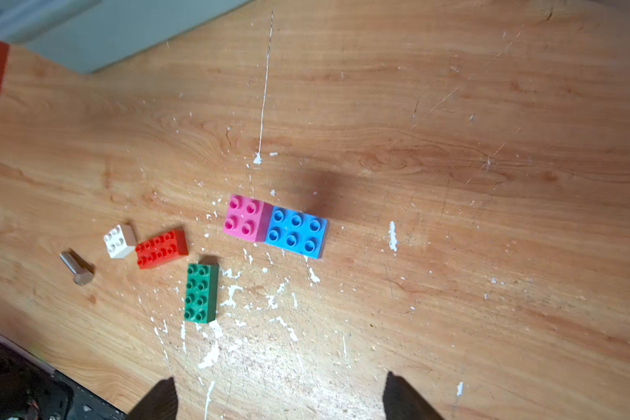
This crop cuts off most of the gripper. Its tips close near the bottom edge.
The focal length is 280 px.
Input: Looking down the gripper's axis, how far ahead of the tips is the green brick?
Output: about 20.4 cm
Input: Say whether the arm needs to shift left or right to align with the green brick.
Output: left
